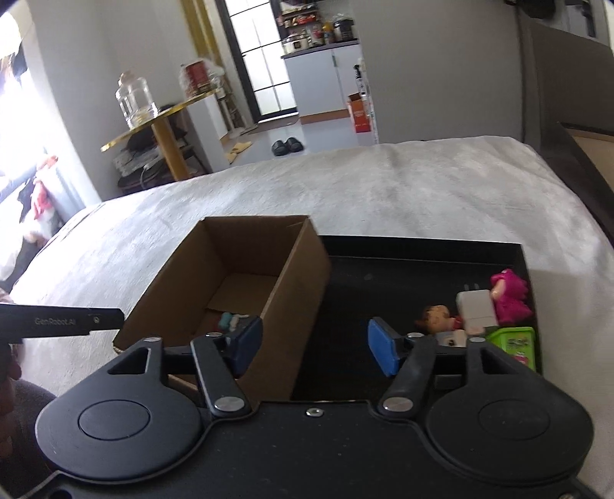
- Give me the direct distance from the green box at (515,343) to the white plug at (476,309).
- roughly 6.7 cm
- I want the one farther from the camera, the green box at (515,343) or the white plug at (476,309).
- the white plug
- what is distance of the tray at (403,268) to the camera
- roughly 33.6 cm
